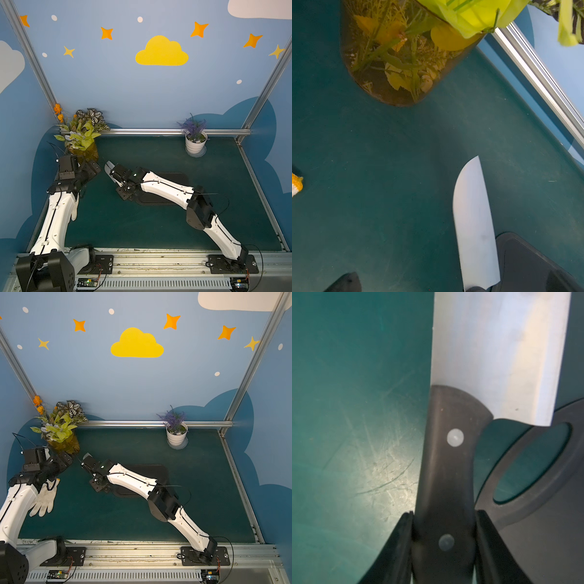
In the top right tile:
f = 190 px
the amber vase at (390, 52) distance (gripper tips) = 22.2 cm
